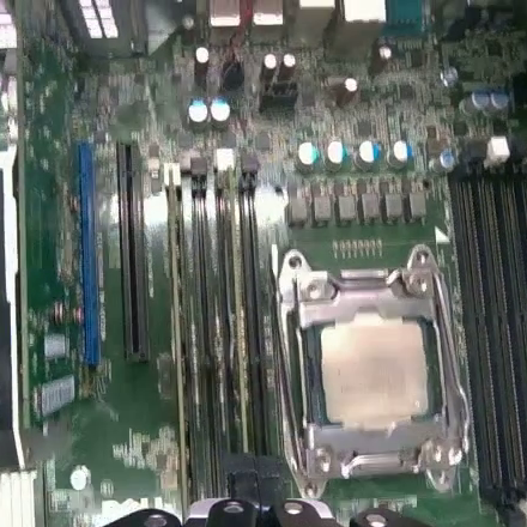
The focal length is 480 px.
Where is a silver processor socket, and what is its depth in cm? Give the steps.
Location: (371, 373)
Opposite edges: (367, 270), (377, 475)
Size in the image = sqrt((377 - 367)^2 + (475 - 270)^2) = 205 px
Real size ≈ 8.4 cm
Distance from the camera = focal length * real size / size in the image = 480 * 8.4 / 205 = 19.7 cm
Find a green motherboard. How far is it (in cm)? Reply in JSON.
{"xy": [83, 480], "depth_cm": 18.8}
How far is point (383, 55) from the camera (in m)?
0.20
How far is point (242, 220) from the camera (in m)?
0.20
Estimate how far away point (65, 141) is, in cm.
16.9
